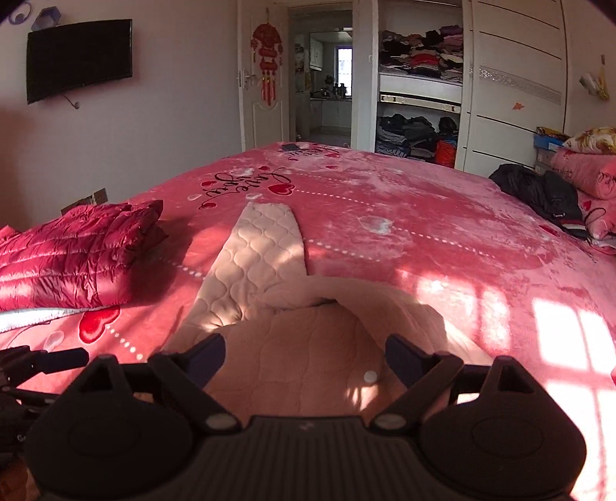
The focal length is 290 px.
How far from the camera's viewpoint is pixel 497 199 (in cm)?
82.1

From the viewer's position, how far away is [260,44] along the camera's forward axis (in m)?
2.034

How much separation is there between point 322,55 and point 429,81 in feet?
9.541

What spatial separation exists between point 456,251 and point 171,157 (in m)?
2.024

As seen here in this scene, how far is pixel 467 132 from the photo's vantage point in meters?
1.781

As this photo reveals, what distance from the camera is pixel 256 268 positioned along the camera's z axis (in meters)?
0.443

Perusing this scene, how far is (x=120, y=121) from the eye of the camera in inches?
53.42

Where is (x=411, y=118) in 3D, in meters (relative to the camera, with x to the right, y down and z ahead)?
(0.911, -1.319, 2.154)

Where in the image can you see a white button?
[370,376]

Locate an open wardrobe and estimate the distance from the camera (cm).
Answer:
(419, 96), 185.7 cm

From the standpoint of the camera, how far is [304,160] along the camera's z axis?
1.077 meters

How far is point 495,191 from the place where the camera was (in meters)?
0.910

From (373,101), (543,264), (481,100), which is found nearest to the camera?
(543,264)

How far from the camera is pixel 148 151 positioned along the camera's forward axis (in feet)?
5.398

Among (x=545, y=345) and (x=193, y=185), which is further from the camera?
(x=193, y=185)

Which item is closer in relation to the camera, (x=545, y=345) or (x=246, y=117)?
(x=545, y=345)

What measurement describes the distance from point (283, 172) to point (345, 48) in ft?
13.364

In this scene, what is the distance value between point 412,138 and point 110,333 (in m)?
2.439

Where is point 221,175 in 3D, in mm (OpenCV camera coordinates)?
(-287, -311, 890)
